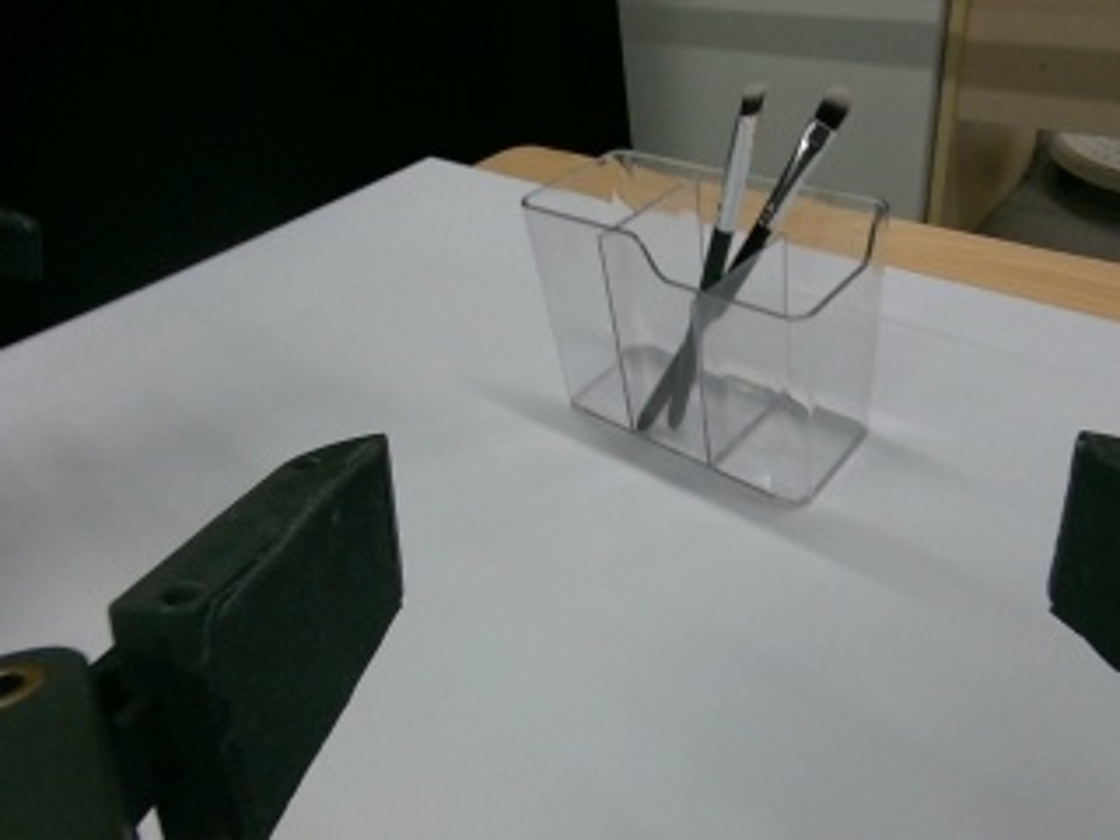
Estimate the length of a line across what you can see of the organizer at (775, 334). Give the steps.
Physical size ≈ 13.4 cm
Edge pixels: (544, 294), (874, 358)
Apparent size = √((874 − 544)² + (358 − 294)²) = 336 px
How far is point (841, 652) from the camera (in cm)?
24.0
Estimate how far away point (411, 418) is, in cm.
36.2
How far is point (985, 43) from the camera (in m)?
1.275
